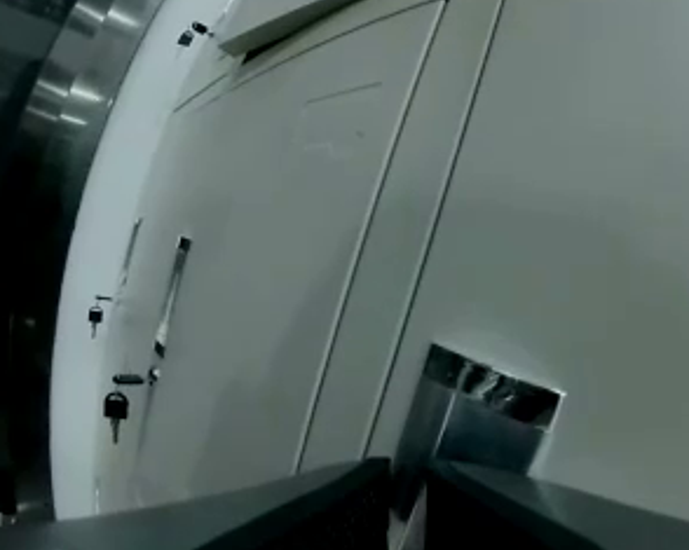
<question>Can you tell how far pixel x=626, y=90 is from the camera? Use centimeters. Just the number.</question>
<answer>7.6</answer>
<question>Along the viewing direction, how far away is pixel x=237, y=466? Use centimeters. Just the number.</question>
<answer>17.8</answer>
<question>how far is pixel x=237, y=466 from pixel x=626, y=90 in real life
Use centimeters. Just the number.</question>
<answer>23.4</answer>
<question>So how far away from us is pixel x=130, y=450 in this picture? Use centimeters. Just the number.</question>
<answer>35.8</answer>
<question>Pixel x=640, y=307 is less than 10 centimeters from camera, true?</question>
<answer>yes</answer>
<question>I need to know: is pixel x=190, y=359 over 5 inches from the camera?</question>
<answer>yes</answer>
